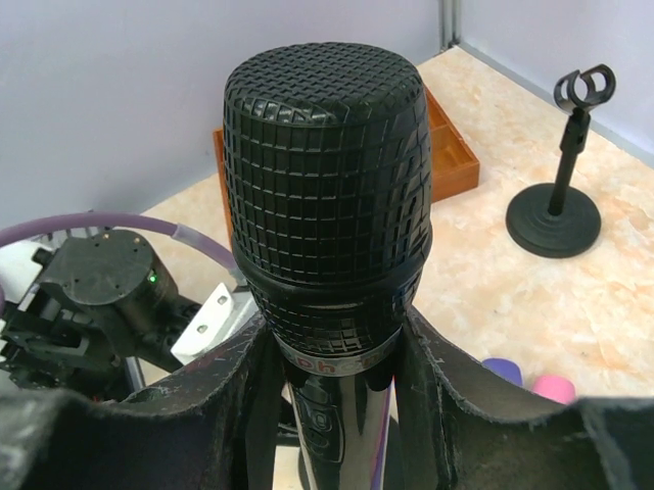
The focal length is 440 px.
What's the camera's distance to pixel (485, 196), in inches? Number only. 24
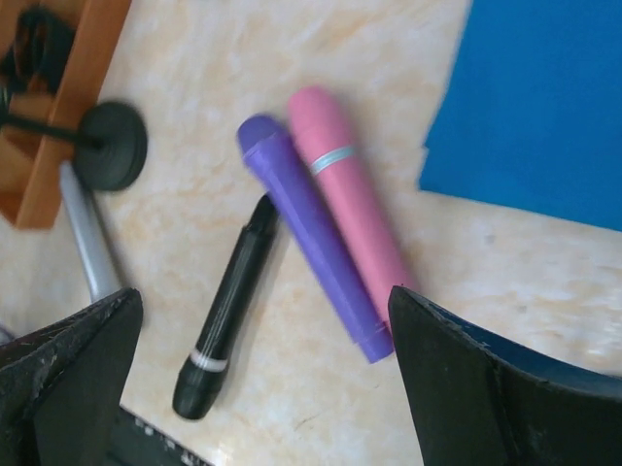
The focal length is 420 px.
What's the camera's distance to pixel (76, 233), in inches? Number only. 19
